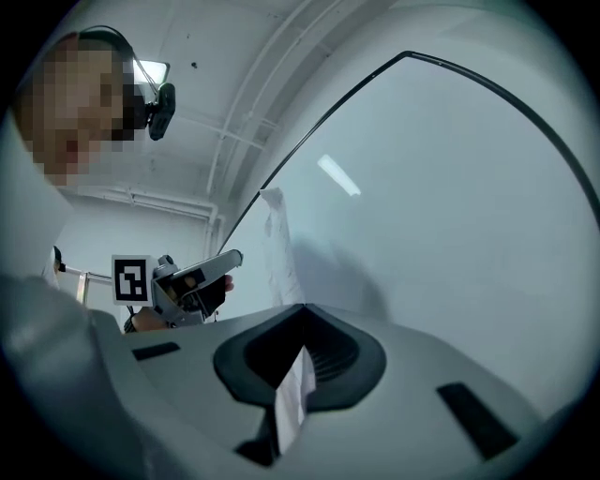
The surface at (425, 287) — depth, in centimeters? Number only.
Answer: 10.9
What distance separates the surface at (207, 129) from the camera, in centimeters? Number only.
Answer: 145.9
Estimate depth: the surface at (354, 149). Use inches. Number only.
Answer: 7.5
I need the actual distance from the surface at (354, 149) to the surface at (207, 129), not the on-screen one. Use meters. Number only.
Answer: 2.326
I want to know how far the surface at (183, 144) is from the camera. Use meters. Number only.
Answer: 1.532
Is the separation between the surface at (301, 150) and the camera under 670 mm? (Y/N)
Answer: Y
